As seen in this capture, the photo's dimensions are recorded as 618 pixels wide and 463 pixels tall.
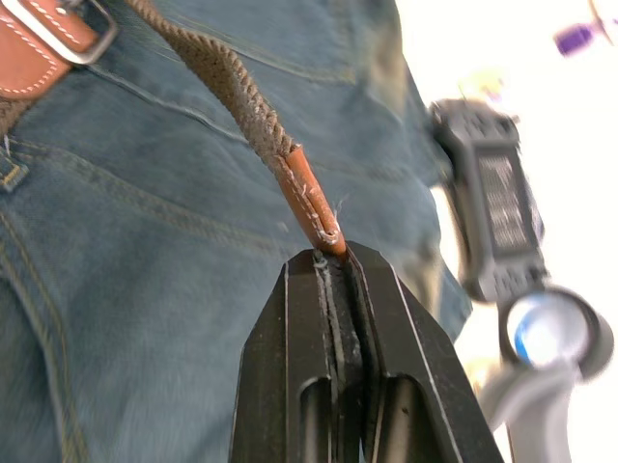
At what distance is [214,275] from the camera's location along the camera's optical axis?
8.46 inches

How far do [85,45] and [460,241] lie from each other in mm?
383

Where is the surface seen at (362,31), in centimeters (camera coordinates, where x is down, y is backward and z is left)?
(-18.1, -34.5, -5.0)

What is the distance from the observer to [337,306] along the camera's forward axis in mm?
70

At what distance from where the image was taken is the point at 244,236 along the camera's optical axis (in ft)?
0.746

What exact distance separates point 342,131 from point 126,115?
0.163m

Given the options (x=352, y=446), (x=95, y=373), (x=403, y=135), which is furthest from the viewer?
(x=403, y=135)

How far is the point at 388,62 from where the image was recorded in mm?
353

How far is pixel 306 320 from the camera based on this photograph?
6.4 cm

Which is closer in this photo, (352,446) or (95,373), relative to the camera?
(352,446)

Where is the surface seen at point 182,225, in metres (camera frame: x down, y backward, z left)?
(-0.002, -0.207, 0.069)

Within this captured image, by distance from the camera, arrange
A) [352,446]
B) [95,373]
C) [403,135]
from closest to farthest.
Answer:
[352,446]
[95,373]
[403,135]

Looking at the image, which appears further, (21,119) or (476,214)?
(476,214)

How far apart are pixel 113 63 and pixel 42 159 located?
6.6 centimetres

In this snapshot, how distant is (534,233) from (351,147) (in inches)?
10.71

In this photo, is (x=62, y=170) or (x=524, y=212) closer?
(x=62, y=170)

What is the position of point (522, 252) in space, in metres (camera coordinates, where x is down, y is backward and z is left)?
(0.027, -0.421, -0.241)

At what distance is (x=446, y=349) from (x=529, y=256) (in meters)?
0.426

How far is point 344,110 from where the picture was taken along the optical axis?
311mm

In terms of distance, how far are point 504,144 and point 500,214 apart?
0.086 meters

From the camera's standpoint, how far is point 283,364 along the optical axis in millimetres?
58

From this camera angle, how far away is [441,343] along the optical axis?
0.203 feet

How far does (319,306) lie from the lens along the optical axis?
66 millimetres
